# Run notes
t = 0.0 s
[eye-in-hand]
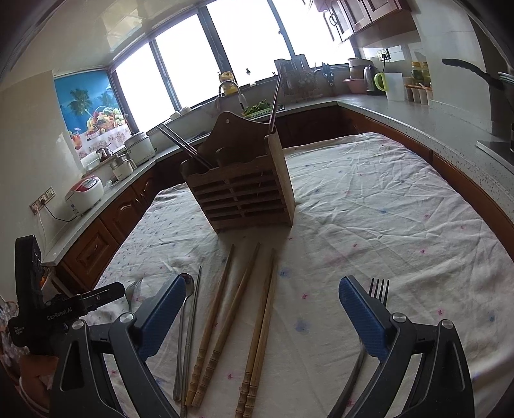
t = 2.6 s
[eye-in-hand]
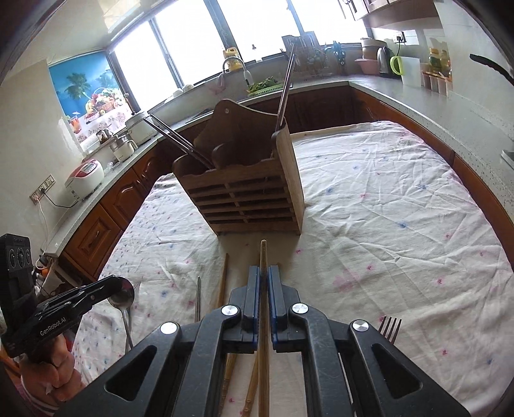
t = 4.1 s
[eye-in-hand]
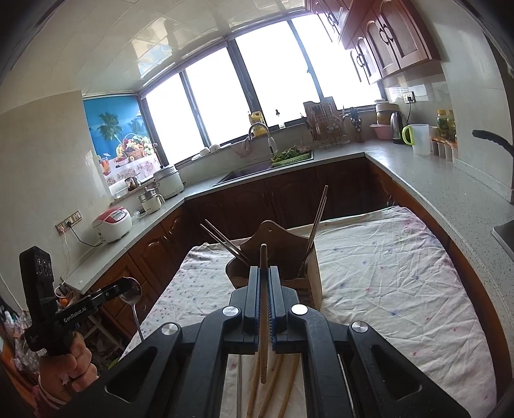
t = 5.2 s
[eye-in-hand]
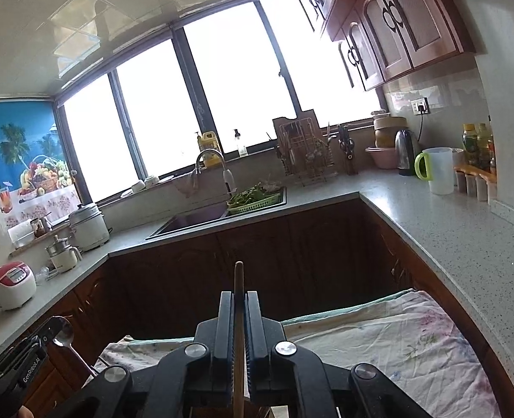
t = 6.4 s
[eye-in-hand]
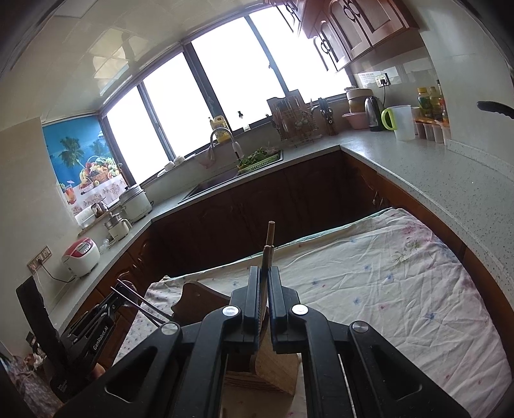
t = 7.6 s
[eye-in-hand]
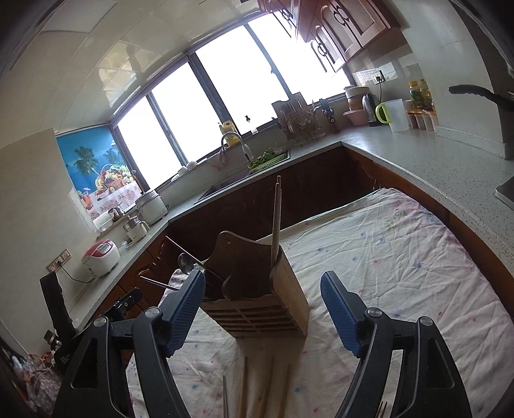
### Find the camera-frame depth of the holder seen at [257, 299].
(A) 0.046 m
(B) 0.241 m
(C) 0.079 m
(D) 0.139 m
B

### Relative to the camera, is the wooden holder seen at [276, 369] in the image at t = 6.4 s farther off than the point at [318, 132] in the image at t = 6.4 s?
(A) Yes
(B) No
B

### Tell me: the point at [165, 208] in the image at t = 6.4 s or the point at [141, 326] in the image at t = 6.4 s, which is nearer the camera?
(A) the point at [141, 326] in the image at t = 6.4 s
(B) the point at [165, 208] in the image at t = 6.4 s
A

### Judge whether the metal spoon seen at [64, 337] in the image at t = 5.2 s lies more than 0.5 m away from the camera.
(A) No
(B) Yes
A

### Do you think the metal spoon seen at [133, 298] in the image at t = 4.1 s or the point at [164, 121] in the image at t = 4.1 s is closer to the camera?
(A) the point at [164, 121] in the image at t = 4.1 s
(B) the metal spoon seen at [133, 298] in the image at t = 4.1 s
B

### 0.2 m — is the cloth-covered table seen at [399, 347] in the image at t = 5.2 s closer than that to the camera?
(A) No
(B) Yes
A

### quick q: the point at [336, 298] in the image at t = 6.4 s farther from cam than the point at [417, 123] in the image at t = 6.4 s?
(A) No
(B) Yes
A

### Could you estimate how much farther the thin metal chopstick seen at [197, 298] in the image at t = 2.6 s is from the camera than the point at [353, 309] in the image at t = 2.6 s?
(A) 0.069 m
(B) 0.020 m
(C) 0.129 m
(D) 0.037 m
A

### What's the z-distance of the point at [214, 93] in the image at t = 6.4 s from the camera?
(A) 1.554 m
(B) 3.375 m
A

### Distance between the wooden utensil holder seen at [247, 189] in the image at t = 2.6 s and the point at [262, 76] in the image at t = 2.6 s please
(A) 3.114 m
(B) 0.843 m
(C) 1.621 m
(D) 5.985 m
C

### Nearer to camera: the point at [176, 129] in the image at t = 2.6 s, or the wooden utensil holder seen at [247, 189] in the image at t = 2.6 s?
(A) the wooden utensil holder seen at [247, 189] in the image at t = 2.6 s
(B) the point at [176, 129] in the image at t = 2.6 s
A

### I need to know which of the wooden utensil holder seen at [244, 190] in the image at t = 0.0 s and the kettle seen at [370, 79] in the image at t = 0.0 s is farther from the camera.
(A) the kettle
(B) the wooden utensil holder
A

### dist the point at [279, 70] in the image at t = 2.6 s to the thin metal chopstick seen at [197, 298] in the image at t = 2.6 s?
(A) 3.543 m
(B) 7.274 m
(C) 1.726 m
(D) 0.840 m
C

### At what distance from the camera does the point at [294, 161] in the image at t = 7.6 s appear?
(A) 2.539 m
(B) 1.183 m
B

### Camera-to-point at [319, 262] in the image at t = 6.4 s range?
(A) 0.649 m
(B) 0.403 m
B

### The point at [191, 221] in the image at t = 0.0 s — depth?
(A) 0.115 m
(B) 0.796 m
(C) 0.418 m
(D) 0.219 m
C

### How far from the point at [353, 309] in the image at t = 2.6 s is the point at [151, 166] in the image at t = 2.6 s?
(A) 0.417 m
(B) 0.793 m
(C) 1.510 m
C

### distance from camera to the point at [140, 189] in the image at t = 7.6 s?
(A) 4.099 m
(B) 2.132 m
B

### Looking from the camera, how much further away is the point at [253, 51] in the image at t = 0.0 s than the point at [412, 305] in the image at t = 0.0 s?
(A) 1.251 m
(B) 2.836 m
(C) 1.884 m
A

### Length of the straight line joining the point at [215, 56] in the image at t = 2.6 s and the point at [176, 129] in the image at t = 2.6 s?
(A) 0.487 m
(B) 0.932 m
B

